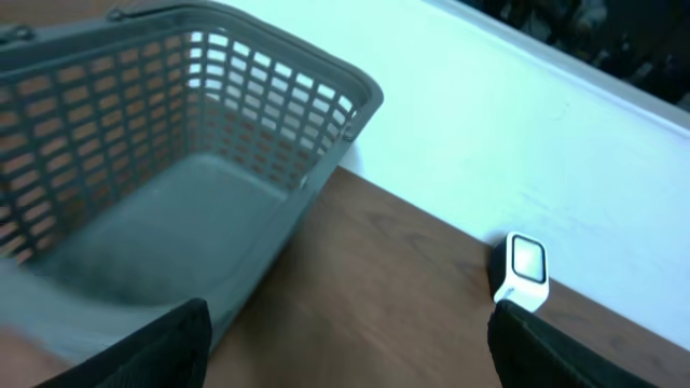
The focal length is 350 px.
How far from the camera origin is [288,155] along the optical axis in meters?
0.568

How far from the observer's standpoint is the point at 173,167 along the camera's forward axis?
0.565 meters

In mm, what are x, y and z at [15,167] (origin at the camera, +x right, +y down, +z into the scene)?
(-317, -26, 331)

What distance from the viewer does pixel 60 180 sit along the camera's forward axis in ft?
1.260

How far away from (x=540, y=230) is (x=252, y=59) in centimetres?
61.9

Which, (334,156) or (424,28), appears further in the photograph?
(424,28)

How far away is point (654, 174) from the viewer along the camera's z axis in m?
0.571

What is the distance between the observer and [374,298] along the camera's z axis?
567mm

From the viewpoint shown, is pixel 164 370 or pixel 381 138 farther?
pixel 381 138

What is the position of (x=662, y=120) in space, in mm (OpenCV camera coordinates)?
(475, -112, 523)

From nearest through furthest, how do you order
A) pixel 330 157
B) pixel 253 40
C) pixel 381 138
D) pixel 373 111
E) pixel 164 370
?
pixel 164 370 < pixel 330 157 < pixel 373 111 < pixel 253 40 < pixel 381 138

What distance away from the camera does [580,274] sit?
2.381 ft

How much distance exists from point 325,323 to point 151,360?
18.30 inches

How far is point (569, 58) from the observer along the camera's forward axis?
1.749 ft

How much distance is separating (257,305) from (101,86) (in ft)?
1.086

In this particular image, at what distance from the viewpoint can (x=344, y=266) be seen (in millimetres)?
592

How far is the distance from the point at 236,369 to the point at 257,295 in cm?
10.2

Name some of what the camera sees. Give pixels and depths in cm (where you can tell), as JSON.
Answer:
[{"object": "grey mesh basket", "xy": [182, 162]}, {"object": "white barcode scanner", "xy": [524, 268], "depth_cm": 63.3}]
